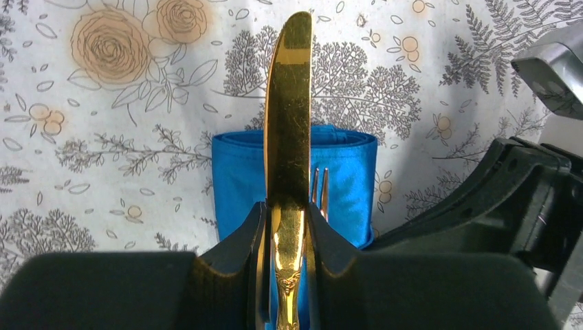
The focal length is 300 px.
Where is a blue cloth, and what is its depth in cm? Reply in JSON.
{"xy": [343, 148], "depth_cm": 16.2}
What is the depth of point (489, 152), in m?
0.175
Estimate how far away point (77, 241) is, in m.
0.172
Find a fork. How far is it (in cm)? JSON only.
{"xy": [316, 172], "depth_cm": 15.1}
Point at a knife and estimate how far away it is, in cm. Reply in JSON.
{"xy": [286, 135], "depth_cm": 11.9}
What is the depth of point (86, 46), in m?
0.156
